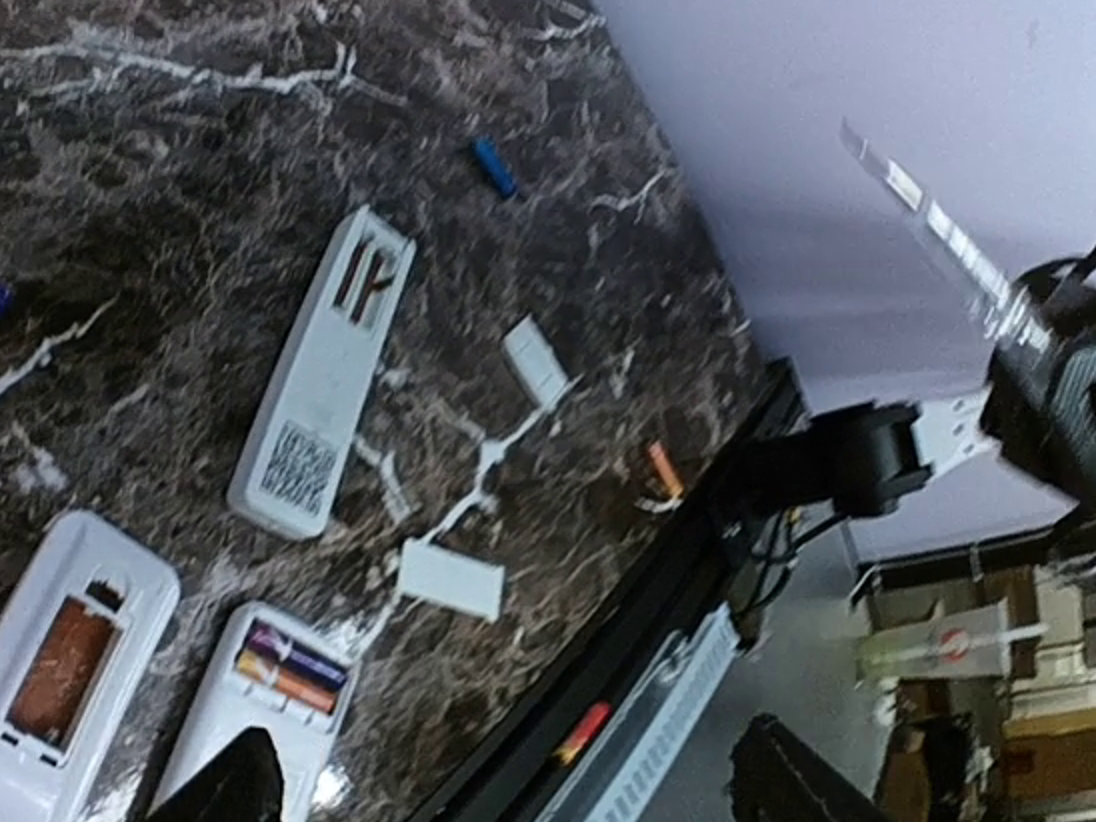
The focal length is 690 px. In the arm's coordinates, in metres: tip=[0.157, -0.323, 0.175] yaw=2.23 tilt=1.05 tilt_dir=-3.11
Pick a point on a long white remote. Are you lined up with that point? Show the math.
Long white remote: at (293, 465)
Where the gripper would land, going straight down: (160, 683)
Offset right in the image ≈ 0.039 m
Offset up in the image ≈ 0.083 m
Image right, in the arm's axes = (cos(yaw), sin(yaw)) = (cos(2.23), sin(2.23)) = (-0.612, 0.790)
Image up, in the arm's axes = (-sin(yaw), cos(yaw)) = (-0.790, -0.612)
Move = offset right × image right + offset up × image up = 0.039 × (-0.612, 0.790) + 0.083 × (-0.790, -0.612) = (-0.089, -0.020) m
Goal = tip + move = (0.157, -0.323) + (-0.089, -0.020) = (0.068, -0.343) m
Length of the move = √((-0.089)² + (-0.020)²) = 0.091 m
Lined up (within 0.02 m)? 0.091 ≥ 0.02, so no
